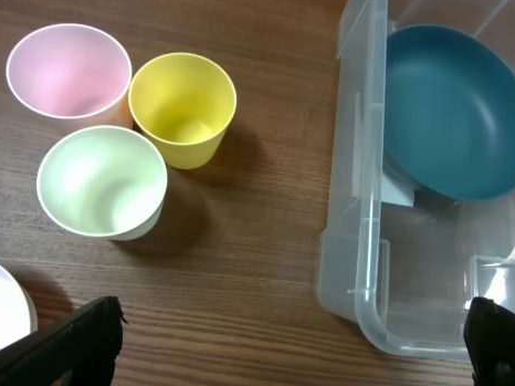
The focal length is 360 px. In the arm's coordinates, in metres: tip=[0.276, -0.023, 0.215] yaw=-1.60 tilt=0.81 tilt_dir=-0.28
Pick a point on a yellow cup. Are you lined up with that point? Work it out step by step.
Yellow cup: pixel (182, 92)
Going straight down, the gripper lands at: (225, 308)
Offset right in the image: about -0.052 m
Offset up in the image: about 0.178 m
Image right, in the arm's axes = (cos(yaw), sin(yaw)) = (cos(-1.60), sin(-1.60)) = (-0.029, -1.000)
Image up, in the arm's axes = (-sin(yaw), cos(yaw)) = (1.000, -0.029)
Move = offset right * image right + offset up * image up = -0.052 * (-0.029, -1.000) + 0.178 * (1.000, -0.029) = (0.180, 0.047) m
Target = tip + move = (0.276, -0.023) + (0.180, 0.047) = (0.456, 0.024) m
Distance to move = sqrt(0.180^2 + 0.047^2) = 0.186 m
Lined up (within 0.02 m)? 0.186 >= 0.02, so no
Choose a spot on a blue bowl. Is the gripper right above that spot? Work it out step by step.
Blue bowl: pixel (461, 127)
Going straight down, the gripper lands at: (225, 308)
Offset right in the image: about 0.251 m
Offset up in the image: about 0.198 m
Image right, in the arm's axes = (cos(yaw), sin(yaw)) = (cos(-1.60), sin(-1.60)) = (-0.029, -1.000)
Image up, in the arm's axes = (-sin(yaw), cos(yaw)) = (1.000, -0.029)
Move = offset right * image right + offset up * image up = 0.251 * (-0.029, -1.000) + 0.198 * (1.000, -0.029) = (0.191, -0.257) m
Target = tip + move = (0.276, -0.023) + (0.191, -0.257) = (0.467, -0.280) m
Distance to move = sqrt(0.191^2 + (-0.257)^2) = 0.320 m
Lined up (within 0.02 m)? 0.320 >= 0.02, so no
